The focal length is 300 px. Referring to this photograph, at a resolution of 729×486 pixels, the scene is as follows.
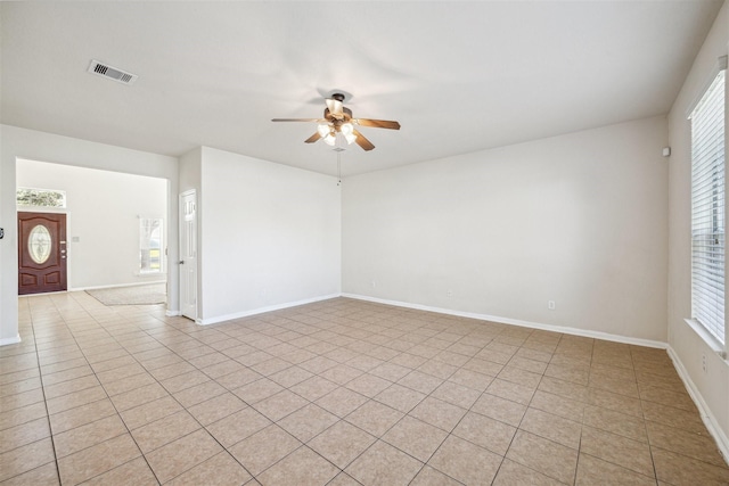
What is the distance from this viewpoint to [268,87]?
2.85 metres

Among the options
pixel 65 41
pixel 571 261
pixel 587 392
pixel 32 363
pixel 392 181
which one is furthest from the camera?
pixel 392 181

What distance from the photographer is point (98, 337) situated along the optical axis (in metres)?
4.15

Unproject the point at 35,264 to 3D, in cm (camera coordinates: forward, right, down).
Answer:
(728, -804, 53)

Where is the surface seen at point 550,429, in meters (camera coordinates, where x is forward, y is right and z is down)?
(2.13, 1.33, 1.34)

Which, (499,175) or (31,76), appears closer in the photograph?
(31,76)

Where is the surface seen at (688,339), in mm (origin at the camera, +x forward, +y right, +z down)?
(2729, 2972, 888)

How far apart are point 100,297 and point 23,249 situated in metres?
2.28

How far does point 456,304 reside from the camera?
528 cm

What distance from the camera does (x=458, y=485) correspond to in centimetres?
164

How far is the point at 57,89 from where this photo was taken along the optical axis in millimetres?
2902

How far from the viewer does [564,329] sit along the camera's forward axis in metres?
4.22

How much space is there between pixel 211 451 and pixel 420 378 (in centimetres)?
184

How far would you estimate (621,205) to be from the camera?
12.5 ft

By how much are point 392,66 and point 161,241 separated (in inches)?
384

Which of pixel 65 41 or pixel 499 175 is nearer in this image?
pixel 65 41

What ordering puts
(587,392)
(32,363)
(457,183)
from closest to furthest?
(587,392) → (32,363) → (457,183)

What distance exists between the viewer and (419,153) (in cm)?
508

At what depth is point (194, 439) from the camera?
2014 millimetres

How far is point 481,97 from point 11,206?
19.5 ft

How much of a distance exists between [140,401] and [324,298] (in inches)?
170

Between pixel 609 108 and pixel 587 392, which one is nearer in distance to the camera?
pixel 587 392

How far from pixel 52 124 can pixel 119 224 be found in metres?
5.78
